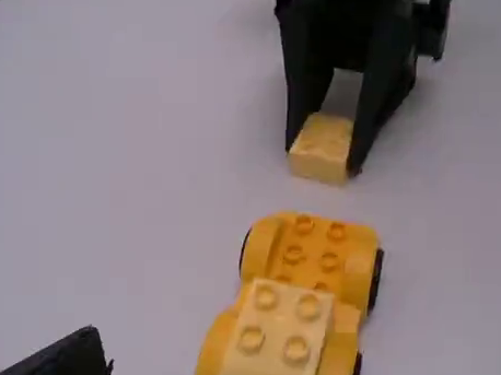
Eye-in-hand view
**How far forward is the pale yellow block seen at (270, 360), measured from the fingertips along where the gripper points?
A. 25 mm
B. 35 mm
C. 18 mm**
B

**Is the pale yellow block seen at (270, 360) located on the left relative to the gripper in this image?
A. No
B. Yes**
B

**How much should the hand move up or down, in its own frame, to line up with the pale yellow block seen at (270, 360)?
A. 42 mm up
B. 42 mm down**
B

